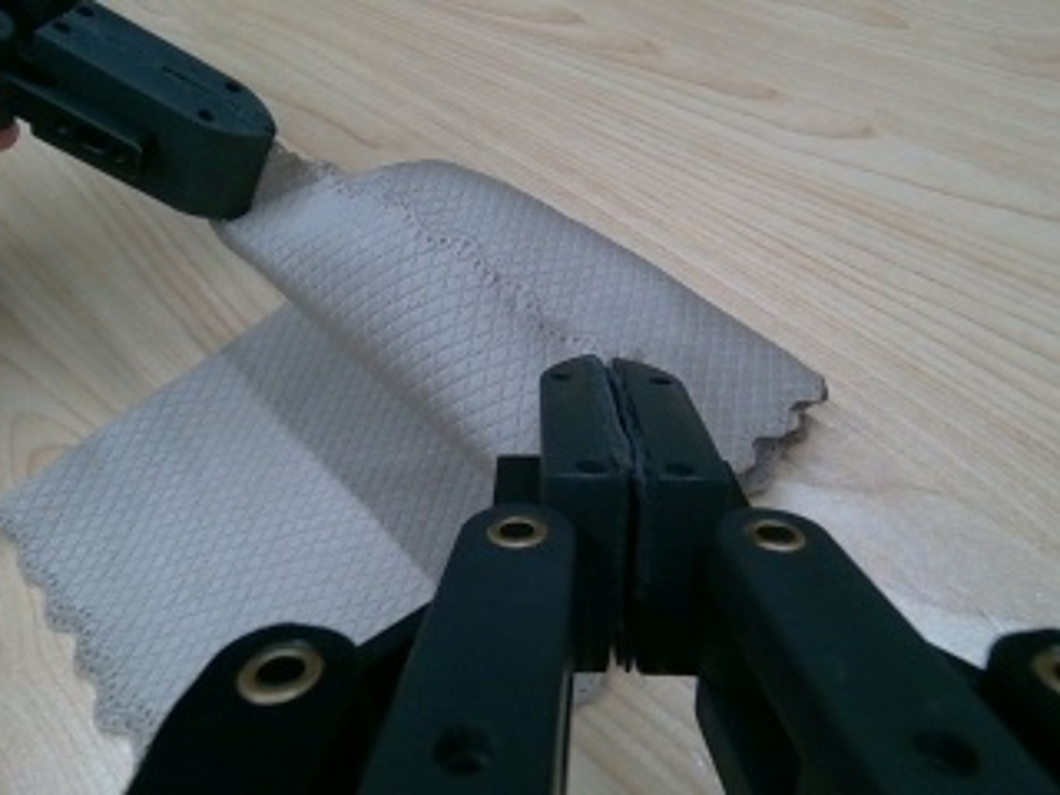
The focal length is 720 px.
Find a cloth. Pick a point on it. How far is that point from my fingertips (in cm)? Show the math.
Where the fingertips would meet: pixel (602, 439), depth ≈ 11.2 cm
Cloth: pixel (260, 505), depth ≈ 16.1 cm
Ahead = object depth − fingertip depth = 16.1 − 11.2 = 4.9 cm
Right of the fingertips ≈ -7.3 cm
Down from the fingertips ≈ 1.8 cm
Distance = √(ahead² + right² + down²) = √(4.9² + (-7.3)² + 1.8²) = 9.0 cm
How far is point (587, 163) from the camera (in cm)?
21.8
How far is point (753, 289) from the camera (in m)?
0.181
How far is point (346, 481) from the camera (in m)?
0.162
